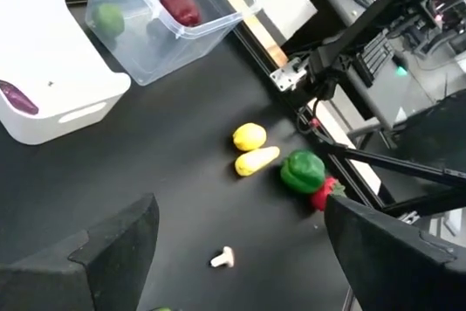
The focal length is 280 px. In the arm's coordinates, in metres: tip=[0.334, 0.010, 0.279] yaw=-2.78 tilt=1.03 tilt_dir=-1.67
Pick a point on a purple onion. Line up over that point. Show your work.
Purple onion: pixel (19, 98)
Going straight down, the gripper lands at: (75, 279)
Error right in the picture: about -0.113 m
Error up in the picture: about 0.188 m
Picture right, in the arm's axes = (cos(yaw), sin(yaw)) = (cos(-2.78), sin(-2.78)) = (-0.935, -0.354)
Picture up, in the arm's axes = (-sin(yaw), cos(yaw)) = (0.354, -0.935)
Move = error right * picture right + error up * picture up = -0.113 * (-0.935, -0.354) + 0.188 * (0.354, -0.935) = (0.172, -0.136) m
Target = tip + move = (0.334, 0.010) + (0.172, -0.136) = (0.506, -0.126) m
Length of the move = sqrt(0.172^2 + (-0.136)^2) = 0.219 m
Lined up before the move (within 0.02 m)? 0.219 >= 0.02, so no
